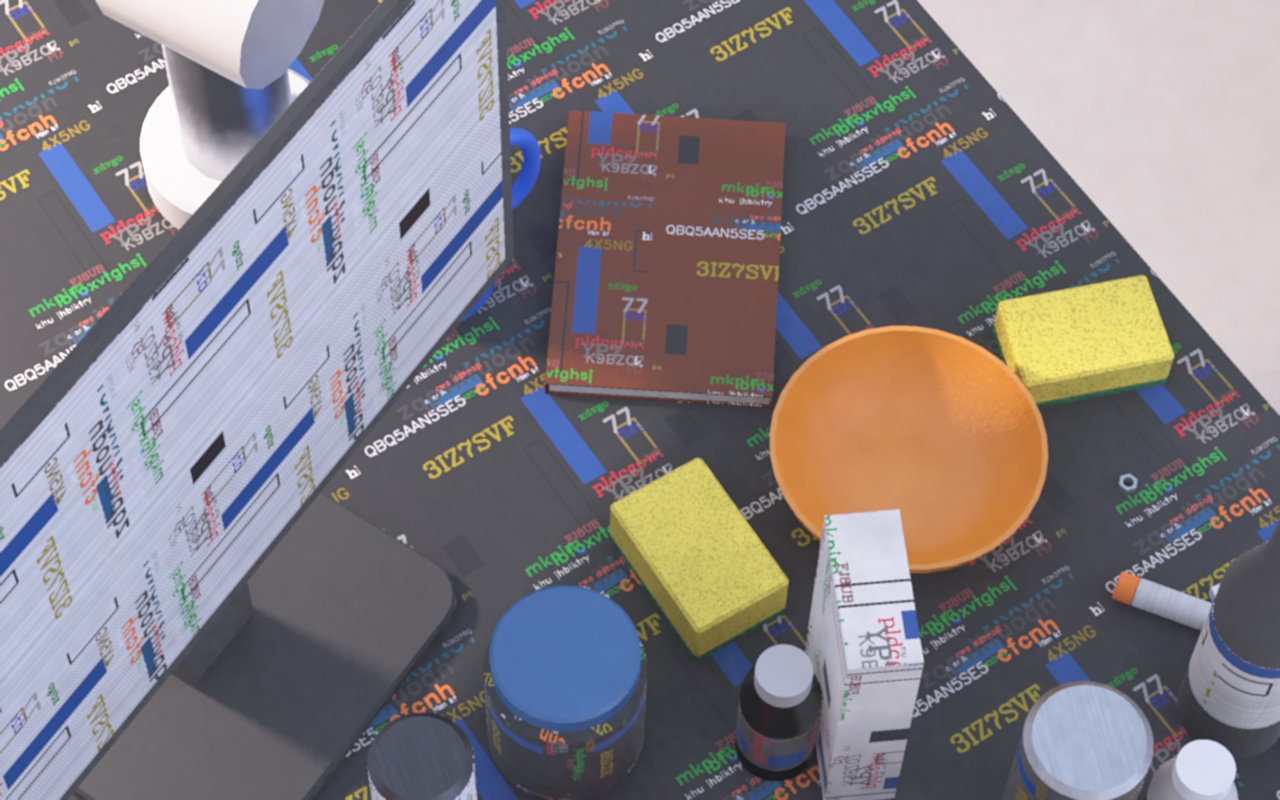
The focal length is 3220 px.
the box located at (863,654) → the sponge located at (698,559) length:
0.2 m.
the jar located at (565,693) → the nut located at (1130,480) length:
0.4 m.
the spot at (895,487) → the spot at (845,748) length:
0.2 m.
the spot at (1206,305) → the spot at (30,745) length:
1.6 m.
